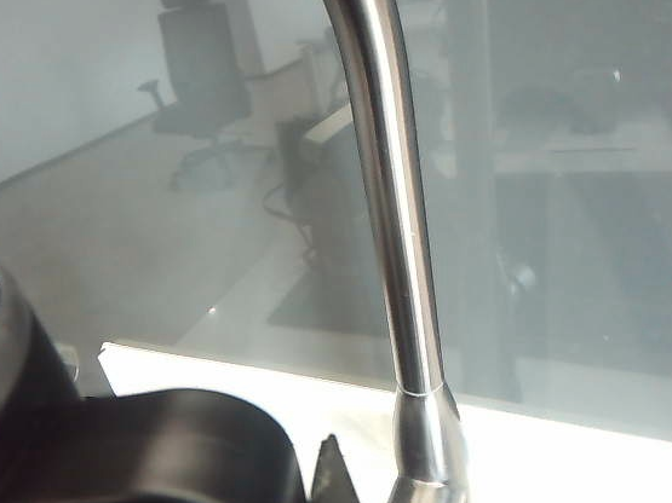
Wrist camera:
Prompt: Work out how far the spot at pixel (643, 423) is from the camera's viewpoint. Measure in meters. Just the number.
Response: 0.323

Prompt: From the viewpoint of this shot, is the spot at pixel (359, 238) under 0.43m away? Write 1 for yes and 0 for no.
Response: 1

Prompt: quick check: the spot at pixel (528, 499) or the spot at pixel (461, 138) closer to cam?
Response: spot at pixel (461, 138)

